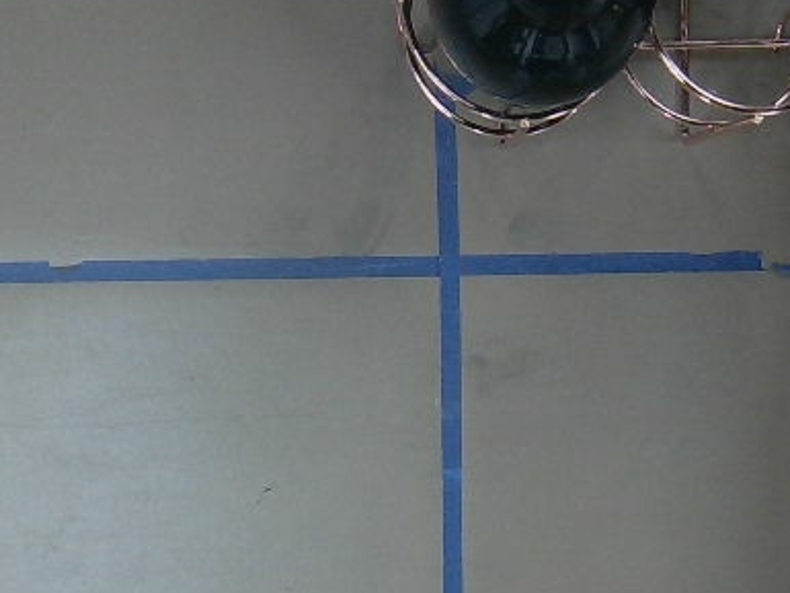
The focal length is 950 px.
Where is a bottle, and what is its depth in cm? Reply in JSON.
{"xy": [542, 5], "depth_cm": 26.0}
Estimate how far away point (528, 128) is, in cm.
44.6
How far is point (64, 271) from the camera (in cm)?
45.1
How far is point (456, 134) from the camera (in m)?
0.45
